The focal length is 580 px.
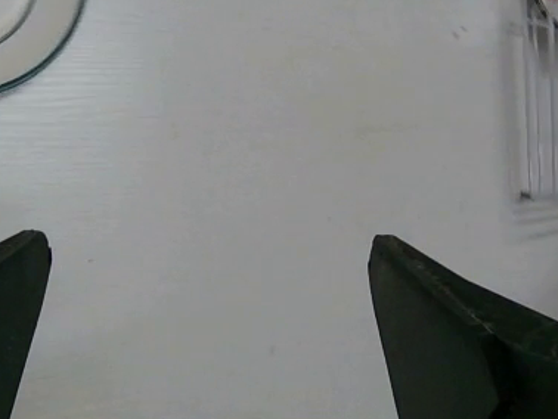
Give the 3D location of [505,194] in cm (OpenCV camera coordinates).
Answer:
(25.1, -1.8, 66.7)

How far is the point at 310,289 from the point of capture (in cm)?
50.1

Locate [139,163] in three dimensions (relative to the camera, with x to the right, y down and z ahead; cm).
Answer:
(-9.9, -3.3, 40.5)

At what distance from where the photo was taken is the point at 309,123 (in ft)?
1.63

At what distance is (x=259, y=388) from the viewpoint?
0.47 meters

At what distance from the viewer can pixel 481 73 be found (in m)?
0.64

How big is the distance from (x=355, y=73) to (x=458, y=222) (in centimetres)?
20.1

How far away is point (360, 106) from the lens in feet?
1.75

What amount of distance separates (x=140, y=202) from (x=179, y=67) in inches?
4.13

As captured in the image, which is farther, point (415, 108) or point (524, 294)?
point (524, 294)

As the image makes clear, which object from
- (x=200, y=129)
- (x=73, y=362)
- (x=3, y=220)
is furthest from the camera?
(x=200, y=129)

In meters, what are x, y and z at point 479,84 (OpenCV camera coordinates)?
(0.214, -0.135, 0.638)

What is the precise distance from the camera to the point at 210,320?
442mm

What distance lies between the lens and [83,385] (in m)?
0.38

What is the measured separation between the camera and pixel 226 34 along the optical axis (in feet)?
1.46

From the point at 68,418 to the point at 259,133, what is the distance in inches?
9.86

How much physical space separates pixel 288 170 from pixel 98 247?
17.3 centimetres

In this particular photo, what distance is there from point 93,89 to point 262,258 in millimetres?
187

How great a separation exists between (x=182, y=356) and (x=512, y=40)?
516 millimetres

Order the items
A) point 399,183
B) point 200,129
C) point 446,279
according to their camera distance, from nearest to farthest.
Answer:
point 446,279 → point 200,129 → point 399,183

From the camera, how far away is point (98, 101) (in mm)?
385

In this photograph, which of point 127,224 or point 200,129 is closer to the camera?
point 127,224

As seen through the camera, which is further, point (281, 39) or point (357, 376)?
point (357, 376)
